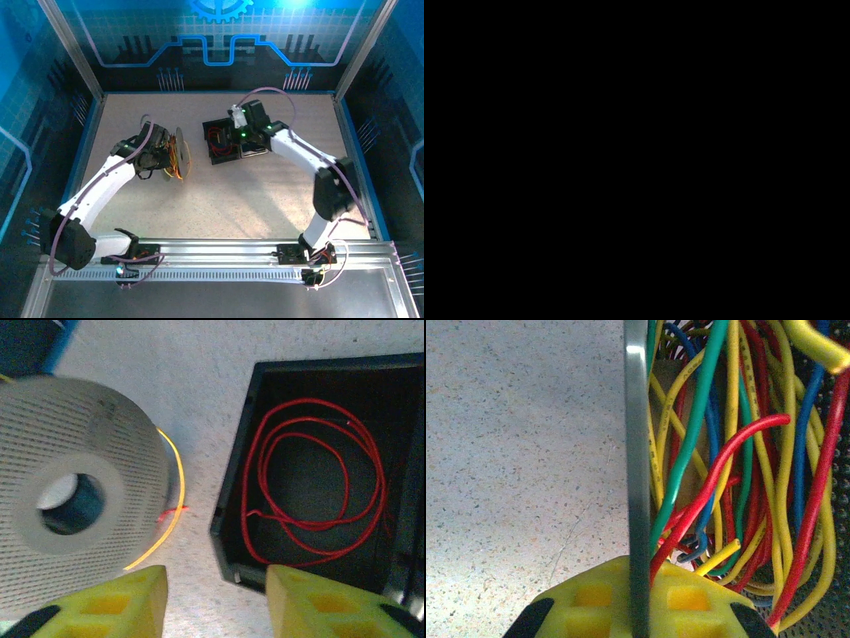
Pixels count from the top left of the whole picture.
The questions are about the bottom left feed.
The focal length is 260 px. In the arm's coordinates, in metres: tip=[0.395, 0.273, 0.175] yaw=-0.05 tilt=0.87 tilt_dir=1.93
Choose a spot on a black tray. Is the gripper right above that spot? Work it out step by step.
Black tray: at (228, 469)
Where the gripper would land: (293, 569)
Offset right in the image ≈ -0.028 m
Offset up in the image ≈ 0.074 m
Image right, in the arm's axes = (cos(yaw), sin(yaw)) = (cos(-0.05), sin(-0.05)) = (0.999, -0.050)
Image up, in the arm's axes = (-sin(yaw), cos(yaw)) = (0.050, 0.999)
Move = offset right × image right + offset up × image up = -0.028 × (0.999, -0.050) + 0.074 × (0.050, 0.999) = (-0.024, 0.075) m
Target = tip + move = (0.395, 0.273) + (-0.024, 0.075) = (0.371, 0.348) m
Distance to move = √((-0.024)² + 0.075²) = 0.079 m
Lined up (within 0.02 m)? 0.079 ≥ 0.02, so no
